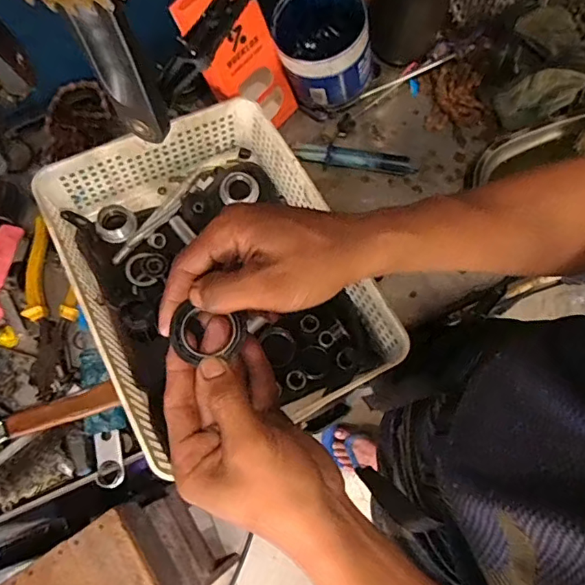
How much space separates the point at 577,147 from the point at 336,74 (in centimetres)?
29.5

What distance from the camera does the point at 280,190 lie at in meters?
0.58

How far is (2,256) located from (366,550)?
1.666 ft

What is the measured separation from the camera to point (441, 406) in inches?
17.84

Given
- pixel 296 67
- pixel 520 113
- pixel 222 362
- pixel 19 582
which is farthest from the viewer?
pixel 19 582

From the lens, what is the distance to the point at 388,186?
0.60 meters

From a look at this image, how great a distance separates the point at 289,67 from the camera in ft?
1.81

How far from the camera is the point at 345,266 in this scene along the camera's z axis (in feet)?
1.02

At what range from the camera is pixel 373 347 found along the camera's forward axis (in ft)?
1.69

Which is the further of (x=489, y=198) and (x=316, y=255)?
(x=489, y=198)

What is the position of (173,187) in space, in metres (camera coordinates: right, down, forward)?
(-0.139, -0.122, 0.595)

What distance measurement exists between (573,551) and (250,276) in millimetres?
216

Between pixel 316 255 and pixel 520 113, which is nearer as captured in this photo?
pixel 316 255

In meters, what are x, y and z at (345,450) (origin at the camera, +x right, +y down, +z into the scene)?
(0.135, 0.400, 1.289)

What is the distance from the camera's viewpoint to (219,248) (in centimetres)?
31.2

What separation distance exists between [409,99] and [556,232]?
35.1 cm

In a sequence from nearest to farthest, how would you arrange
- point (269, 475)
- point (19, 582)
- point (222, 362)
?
point (269, 475), point (222, 362), point (19, 582)

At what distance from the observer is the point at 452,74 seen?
0.63m

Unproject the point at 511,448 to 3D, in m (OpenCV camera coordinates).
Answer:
(0.144, 0.102, 0.335)

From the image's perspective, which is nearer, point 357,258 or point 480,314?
point 357,258

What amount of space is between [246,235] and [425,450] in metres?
0.27

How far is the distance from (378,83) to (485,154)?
0.508 ft

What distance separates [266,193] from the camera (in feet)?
1.92
